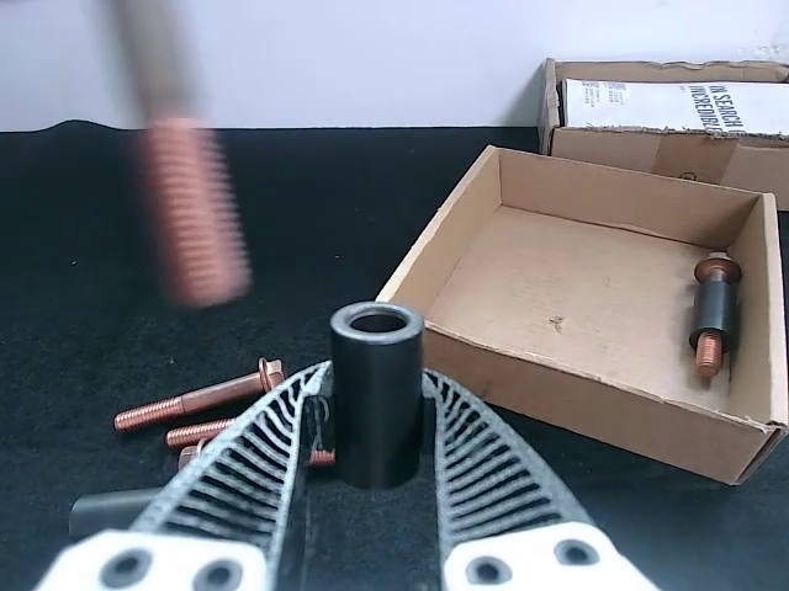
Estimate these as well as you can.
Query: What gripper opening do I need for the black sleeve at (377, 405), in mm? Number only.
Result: 19
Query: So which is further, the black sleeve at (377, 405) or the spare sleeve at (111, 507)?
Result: spare sleeve
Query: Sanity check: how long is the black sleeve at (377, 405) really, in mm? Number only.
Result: 40
